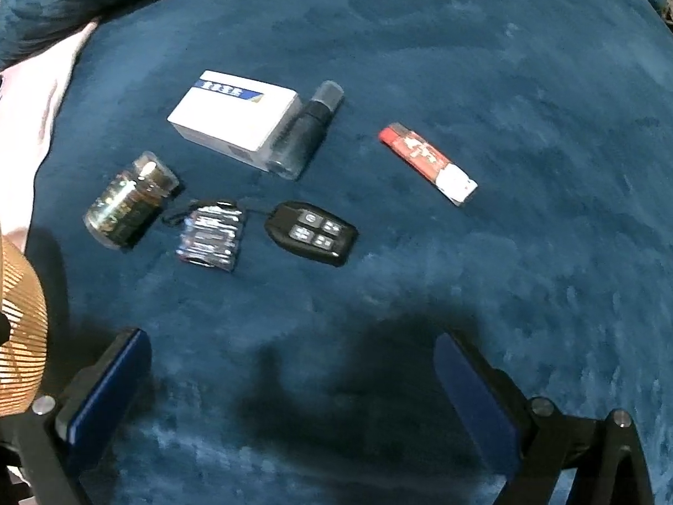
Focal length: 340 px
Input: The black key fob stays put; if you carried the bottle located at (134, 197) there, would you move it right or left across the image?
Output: right
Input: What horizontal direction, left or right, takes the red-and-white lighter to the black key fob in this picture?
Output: left
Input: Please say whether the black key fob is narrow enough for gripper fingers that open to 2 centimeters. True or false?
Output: false
